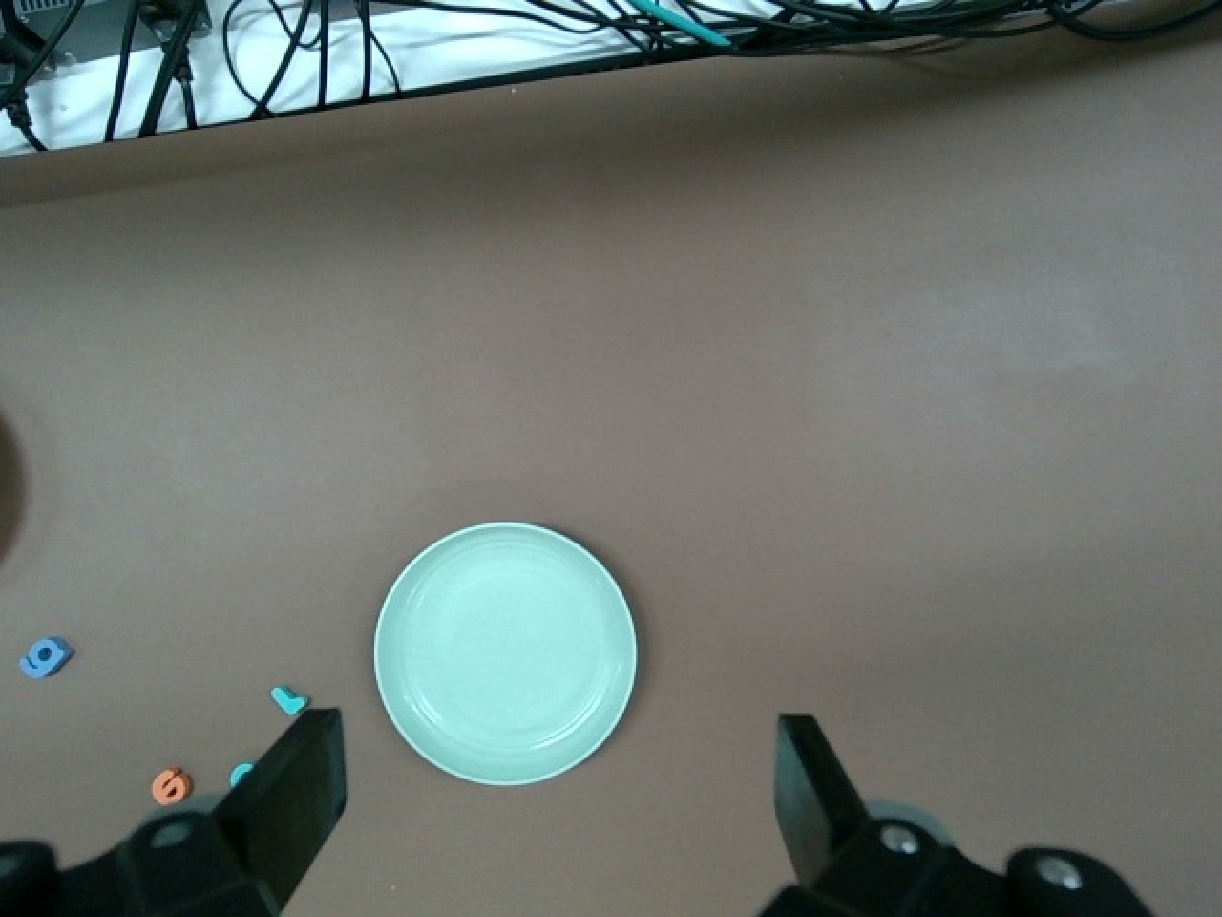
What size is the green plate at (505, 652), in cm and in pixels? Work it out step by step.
Actual span ≈ 20.0 cm
Edges: (412, 747), (599, 561)
Span in the image = √((599 - 412)² + (747 - 561)²) = 264 px
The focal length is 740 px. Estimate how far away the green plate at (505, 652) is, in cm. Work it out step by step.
Distance = focal length × actual span / span in the image = 740 × 20.0 / 264 = 56.1 cm
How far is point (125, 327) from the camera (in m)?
0.59
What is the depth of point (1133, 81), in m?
0.59
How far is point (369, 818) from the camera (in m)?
0.58
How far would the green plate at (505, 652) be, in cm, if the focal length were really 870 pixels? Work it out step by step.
Distance = focal length × actual span / span in the image = 870 × 20.0 / 264 = 65.9 cm
